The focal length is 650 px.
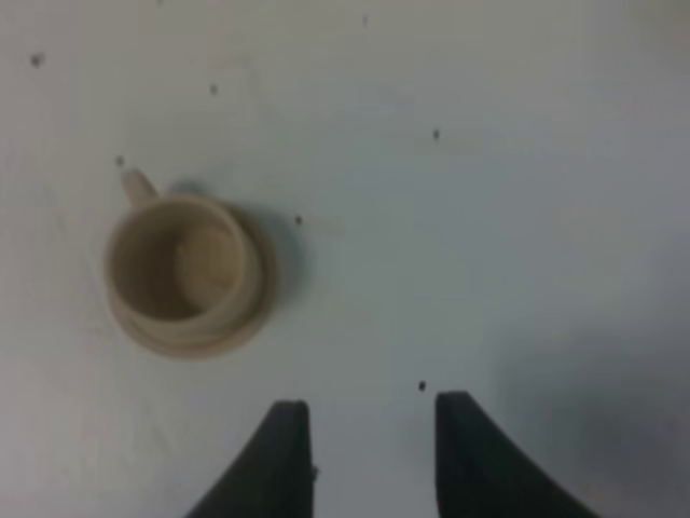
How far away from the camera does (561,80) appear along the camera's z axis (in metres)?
0.328

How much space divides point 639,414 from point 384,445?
0.365ft

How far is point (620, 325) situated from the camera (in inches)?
11.61

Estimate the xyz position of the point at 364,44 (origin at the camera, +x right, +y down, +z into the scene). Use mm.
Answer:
(11, -113, 337)

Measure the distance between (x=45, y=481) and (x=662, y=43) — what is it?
36.0 centimetres

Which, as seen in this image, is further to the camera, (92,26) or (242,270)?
(92,26)

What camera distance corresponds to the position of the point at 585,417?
0.284 meters

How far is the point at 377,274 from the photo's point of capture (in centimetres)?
30.6

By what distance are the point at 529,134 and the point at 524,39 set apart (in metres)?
0.051

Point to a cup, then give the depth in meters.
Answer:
(182, 269), 0.294 meters

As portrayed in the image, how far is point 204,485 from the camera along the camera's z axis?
0.934 ft

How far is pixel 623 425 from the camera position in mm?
283

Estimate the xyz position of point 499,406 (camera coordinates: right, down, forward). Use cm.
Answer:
(6.9, 6.3, 28.7)

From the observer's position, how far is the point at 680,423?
0.284 metres

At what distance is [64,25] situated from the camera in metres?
0.340

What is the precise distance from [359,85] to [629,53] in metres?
0.137
